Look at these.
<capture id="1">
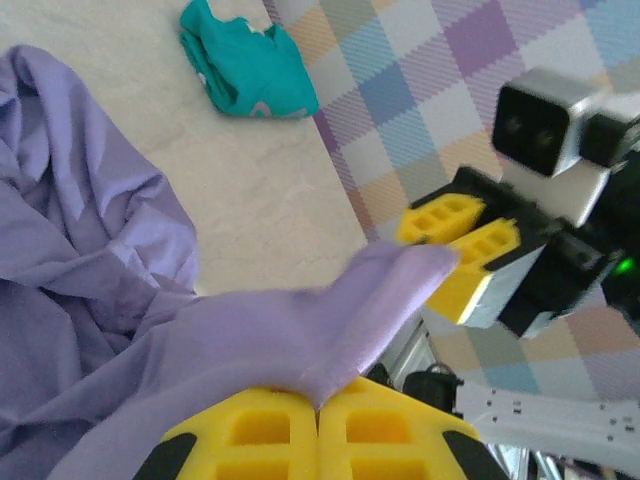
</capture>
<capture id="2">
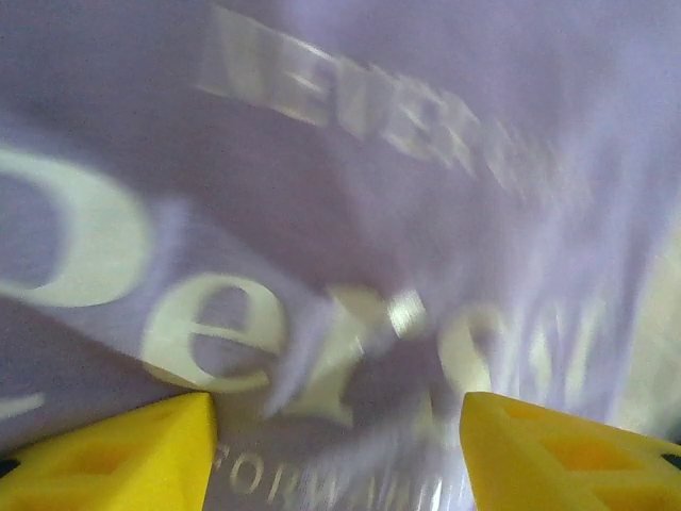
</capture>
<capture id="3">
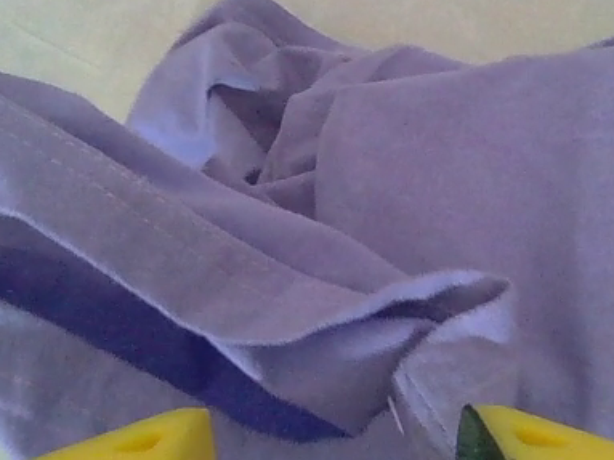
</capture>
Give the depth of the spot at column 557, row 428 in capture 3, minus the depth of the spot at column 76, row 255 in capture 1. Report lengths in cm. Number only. -21.1
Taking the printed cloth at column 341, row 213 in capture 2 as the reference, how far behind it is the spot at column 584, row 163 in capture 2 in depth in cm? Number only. 4.3
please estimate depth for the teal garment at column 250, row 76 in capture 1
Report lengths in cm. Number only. 52.3
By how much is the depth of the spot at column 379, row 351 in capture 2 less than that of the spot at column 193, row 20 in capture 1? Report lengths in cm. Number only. 39.6
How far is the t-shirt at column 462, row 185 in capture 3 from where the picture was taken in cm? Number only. 20.1
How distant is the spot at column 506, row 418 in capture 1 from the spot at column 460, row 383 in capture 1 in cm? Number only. 6.3
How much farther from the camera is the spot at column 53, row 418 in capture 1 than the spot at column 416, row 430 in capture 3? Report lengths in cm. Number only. 11.0
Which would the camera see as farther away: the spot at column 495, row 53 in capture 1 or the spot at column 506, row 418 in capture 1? spot at column 495, row 53 in capture 1
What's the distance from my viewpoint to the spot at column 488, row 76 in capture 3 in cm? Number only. 21.0
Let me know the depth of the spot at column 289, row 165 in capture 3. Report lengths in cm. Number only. 24.8
